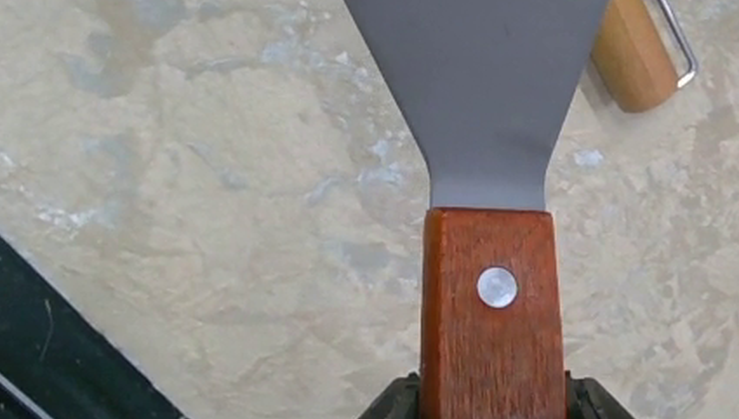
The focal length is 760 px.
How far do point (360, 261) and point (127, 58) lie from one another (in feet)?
0.381

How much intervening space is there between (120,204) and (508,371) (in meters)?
0.206

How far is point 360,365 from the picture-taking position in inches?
13.20

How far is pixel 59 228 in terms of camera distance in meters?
0.287

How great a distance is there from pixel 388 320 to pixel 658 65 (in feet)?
0.529

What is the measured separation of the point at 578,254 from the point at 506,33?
22.4 centimetres

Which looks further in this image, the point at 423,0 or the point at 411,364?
the point at 411,364

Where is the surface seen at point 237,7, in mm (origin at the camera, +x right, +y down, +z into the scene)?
(-46, -72, 285)

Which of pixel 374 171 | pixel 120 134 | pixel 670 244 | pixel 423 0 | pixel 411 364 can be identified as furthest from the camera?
pixel 670 244

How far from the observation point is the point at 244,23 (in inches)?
11.30

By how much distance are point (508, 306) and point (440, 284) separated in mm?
12

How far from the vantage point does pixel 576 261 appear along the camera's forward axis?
14.05 inches

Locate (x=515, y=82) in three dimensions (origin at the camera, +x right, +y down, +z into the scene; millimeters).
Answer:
(29, -25, 149)

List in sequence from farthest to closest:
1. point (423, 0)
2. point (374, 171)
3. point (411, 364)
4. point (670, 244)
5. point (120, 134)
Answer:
point (670, 244) → point (411, 364) → point (374, 171) → point (120, 134) → point (423, 0)

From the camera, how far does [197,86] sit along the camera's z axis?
288mm

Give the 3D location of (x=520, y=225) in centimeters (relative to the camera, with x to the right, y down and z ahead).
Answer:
(2.6, 0.3, 12.8)

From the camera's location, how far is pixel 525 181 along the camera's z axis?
0.140m

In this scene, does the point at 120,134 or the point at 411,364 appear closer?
the point at 120,134

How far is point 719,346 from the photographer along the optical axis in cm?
40.1

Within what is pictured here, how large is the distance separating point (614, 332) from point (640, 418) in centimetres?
6.0

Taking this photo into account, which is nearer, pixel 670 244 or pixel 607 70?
pixel 607 70

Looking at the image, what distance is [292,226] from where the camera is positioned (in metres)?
0.311

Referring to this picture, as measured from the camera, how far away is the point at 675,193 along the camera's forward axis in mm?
365
